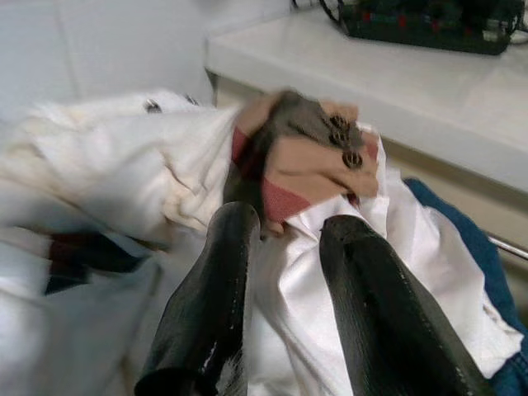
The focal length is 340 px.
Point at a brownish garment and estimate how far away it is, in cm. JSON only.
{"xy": [289, 168], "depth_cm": 15.1}
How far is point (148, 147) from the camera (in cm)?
20.1
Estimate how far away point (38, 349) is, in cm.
14.8
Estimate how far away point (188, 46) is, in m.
0.340
